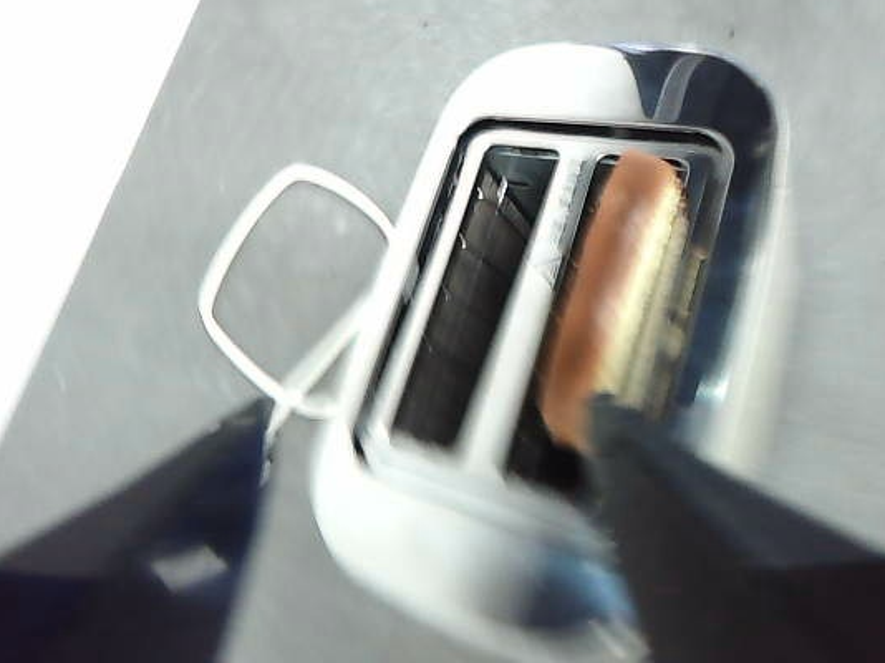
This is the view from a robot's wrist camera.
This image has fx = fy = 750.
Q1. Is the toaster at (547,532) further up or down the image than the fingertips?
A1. Down

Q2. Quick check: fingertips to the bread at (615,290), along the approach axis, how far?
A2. 11.4 cm

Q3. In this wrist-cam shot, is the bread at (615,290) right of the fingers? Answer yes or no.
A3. Yes

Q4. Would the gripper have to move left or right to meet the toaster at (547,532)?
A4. Right

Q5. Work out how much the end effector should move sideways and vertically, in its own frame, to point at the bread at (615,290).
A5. Right 6.2 cm / down 2.3 cm

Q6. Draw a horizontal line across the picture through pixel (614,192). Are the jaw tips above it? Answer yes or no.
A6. No

